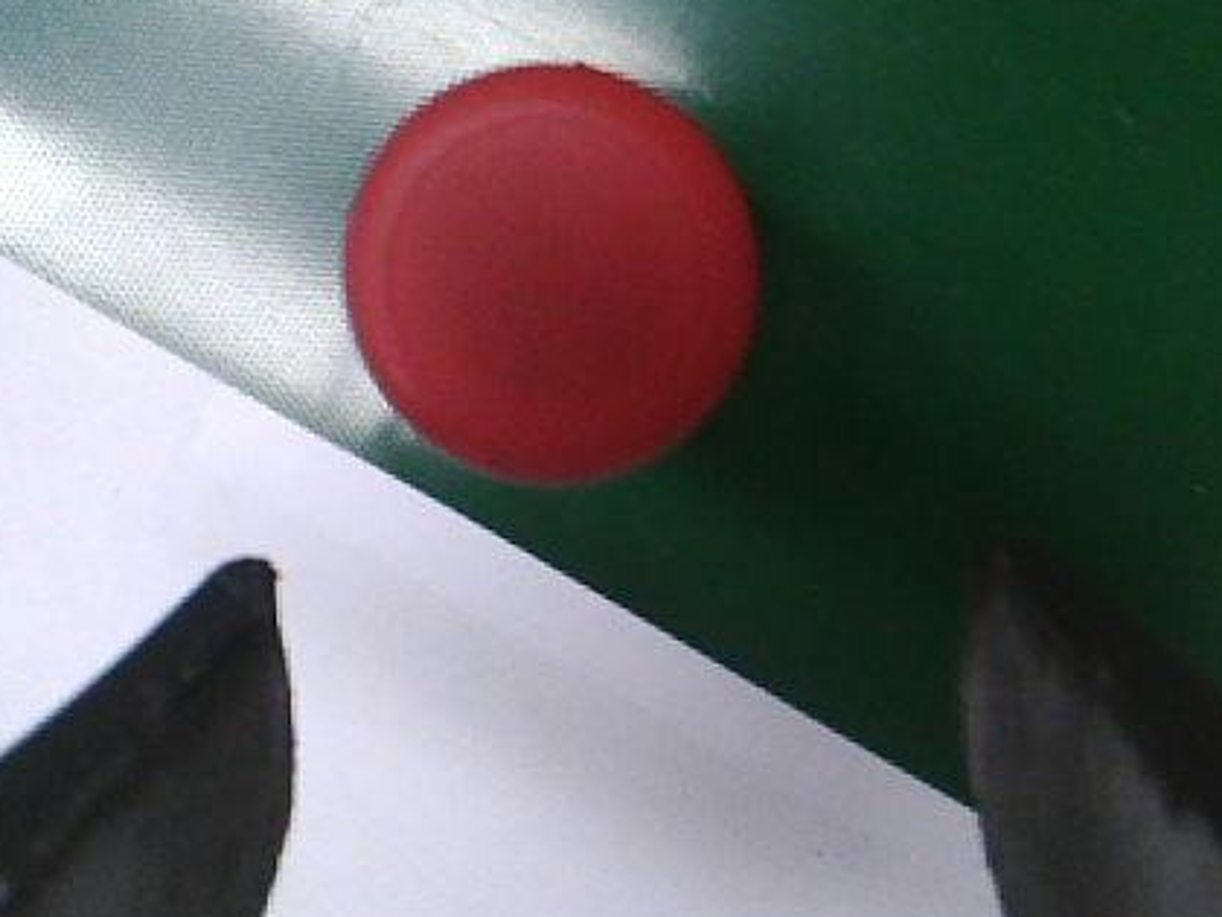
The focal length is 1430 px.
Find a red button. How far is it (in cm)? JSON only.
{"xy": [551, 231], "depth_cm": 12.9}
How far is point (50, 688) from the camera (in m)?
0.277
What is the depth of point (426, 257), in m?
0.129
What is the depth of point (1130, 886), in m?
0.085
